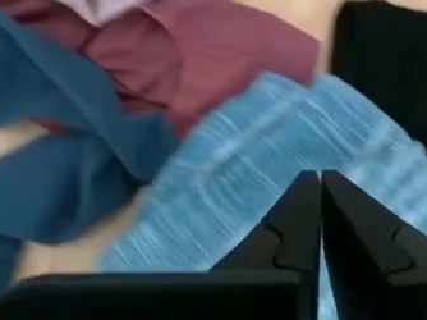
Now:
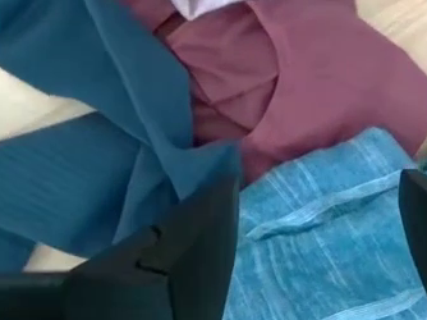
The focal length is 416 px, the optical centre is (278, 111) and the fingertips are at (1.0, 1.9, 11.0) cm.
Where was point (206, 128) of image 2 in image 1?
[135, 112]
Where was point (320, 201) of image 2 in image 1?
[239, 133]
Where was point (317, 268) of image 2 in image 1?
[250, 181]
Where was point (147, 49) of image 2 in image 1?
[75, 63]
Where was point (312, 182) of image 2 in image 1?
[230, 122]
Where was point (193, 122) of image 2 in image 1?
[123, 110]
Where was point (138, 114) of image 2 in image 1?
[79, 109]
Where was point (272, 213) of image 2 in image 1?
[204, 154]
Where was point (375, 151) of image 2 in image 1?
[272, 86]
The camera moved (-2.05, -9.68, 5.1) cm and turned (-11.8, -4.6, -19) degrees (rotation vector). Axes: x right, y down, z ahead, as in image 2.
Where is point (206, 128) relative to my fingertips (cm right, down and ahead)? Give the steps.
Same point in image 1: (135, 112)
Lens distortion: small
Corrected for the turn = (135, 112) rotated by (11.8, 4.6, 19) degrees = (189, -14)
Disparity in y = -14 - 128 = -142 px
Pixels from centre = -14 - 111 = -125 px
Depth = (focal length * move down - pixels from centre * move ahead) / disparity = (416 * (-9.68) - (-125) * 5.1) / (-142) = (-4026.88 - (-637.5)) / (-142) = -3389.38 / (-142) = 23.9 cm
Right of the camera = (x - centre x) * depth / focal length = (206 - 278) * 23.9 / 416 = -4.1 cm
Down from the camera = (y - centre y) * depth / focal length = (128 - 111) * 23.9 / 416 = 1.0 cm
From the fingertips = (right, down, depth) - fingertips = (-4.1, 1.0, 23.9) - (1.0, 1.9, 11.0) = (-5.1, -0.9, 12.9) cm
Between the fingers? no
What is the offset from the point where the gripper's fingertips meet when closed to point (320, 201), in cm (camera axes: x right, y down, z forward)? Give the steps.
Same point in image 1: (239, 133)
Lens distortion: small
Corrected for the turn = (239, 133) rotated by (11.8, 4.6, 19) degrees = (281, 40)
Disparity in y = 40 - 201 = -161 px
Pixels from centre = 40 - 111 = -71 px
Depth = (focal length * move down - pixels from centre * move ahead) / disparity = (416 * (-9.68) - (-71) * 5.1) / (-161) = (-4026.88 - (-362.1)) / (-161) = -3664.78 / (-161) = 22.8 cm
Right of the camera = (x - centre x) * depth / focal length = (320 - 278) * 22.8 / 416 = 2.3 cm
Down from the camera = (y - centre y) * depth / focal length = (201 - 111) * 22.8 / 416 = 4.9 cm
From the fingertips = (right, down, depth) - fingertips = (2.3, 4.9, 22.8) - (1.0, 1.9, 11.0) = (1.3, 3.0, 11.8) cm
Between the fingers? no
